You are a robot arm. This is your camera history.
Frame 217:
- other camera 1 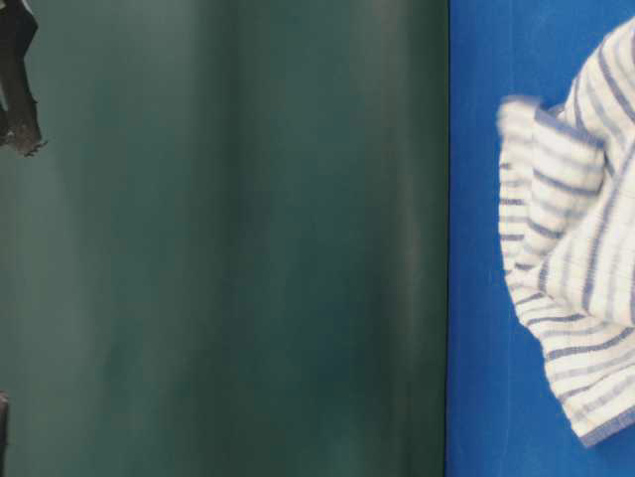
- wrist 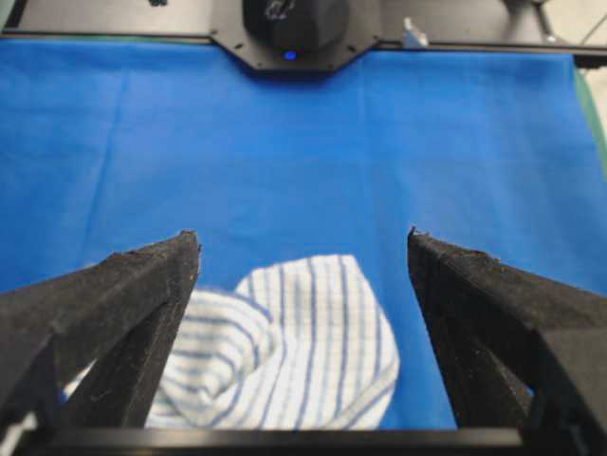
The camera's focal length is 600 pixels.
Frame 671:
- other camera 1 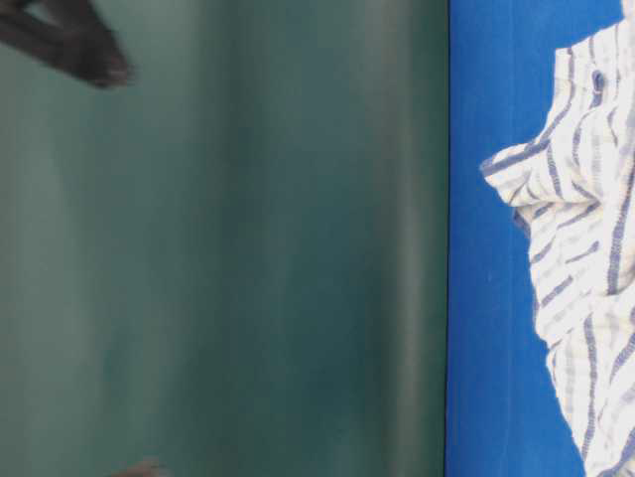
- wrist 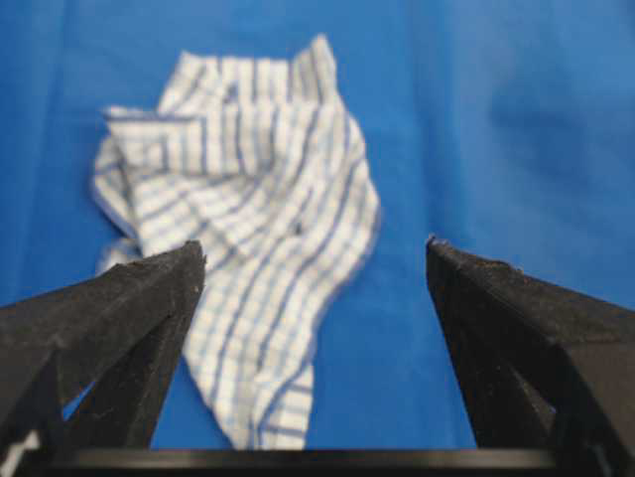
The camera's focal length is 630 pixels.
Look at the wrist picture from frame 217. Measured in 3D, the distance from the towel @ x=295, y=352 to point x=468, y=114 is thirty-four centimetres.
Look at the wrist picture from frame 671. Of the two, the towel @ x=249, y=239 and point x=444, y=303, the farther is the towel @ x=249, y=239.
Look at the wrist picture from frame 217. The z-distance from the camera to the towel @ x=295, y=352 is forty-nine centimetres.
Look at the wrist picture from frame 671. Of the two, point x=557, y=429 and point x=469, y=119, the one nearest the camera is point x=557, y=429.
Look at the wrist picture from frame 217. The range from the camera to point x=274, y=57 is sixty-six centimetres.
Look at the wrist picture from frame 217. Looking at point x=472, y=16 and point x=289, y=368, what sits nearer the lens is point x=289, y=368.
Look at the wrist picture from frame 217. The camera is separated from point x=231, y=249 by fifty-six centimetres.
